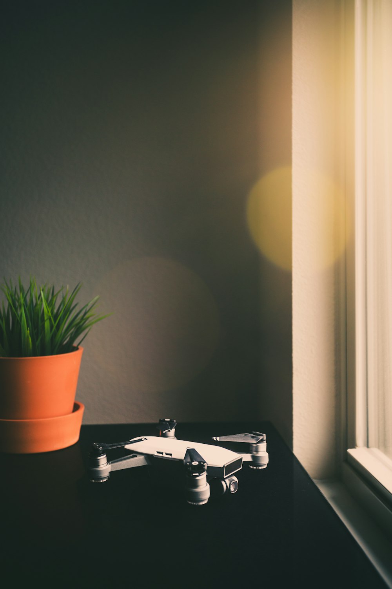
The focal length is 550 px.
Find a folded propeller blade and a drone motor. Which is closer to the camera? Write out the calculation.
Folded propeller blade: pixel (110, 446), depth ≈ 47.7 cm
Drone motor: pixel (195, 478), depth ≈ 41.0 cm
Depths: 41.0 < 47.7
Closer to the camera: drone motor
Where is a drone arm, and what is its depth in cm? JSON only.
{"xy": [115, 465], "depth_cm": 45.3}
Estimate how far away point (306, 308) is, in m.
0.576
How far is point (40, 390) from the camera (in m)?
0.521
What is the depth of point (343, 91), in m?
0.573
